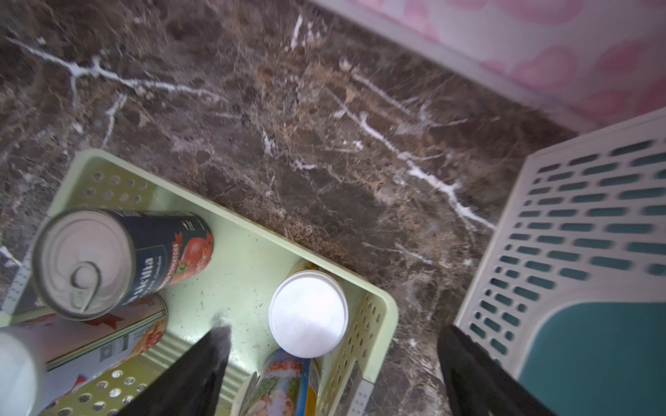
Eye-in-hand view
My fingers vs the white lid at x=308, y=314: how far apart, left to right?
0.019 metres to the left.
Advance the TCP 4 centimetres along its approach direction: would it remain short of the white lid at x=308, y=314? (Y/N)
Y.
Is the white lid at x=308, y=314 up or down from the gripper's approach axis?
Down.
